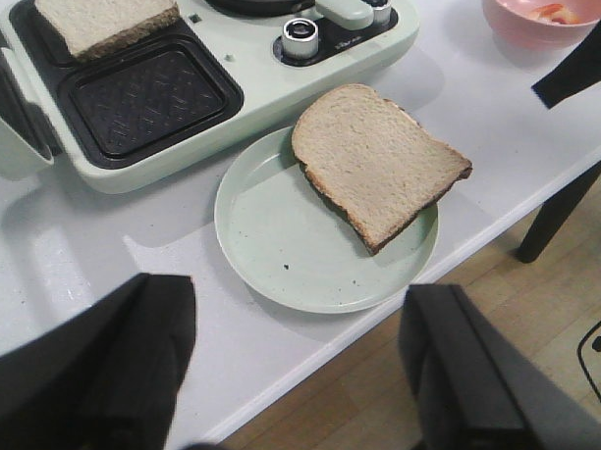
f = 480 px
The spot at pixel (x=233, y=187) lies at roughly 41.5 cm from the camera.
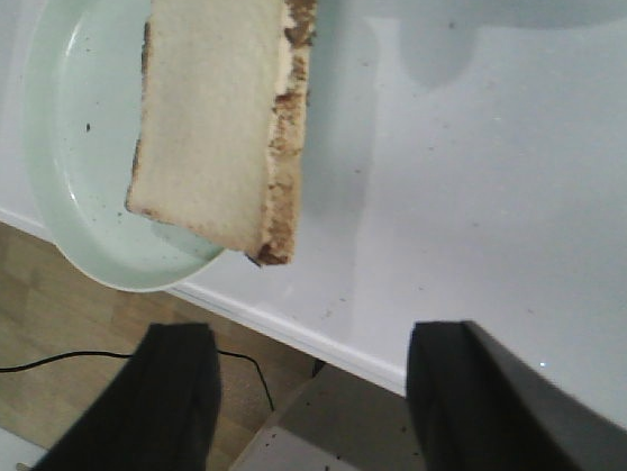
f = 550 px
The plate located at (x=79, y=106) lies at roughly 31.4 cm from the camera.
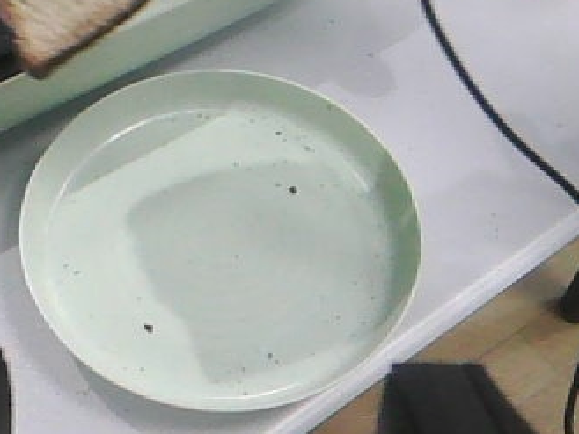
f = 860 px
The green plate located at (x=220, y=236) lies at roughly 40.9 cm from the camera.
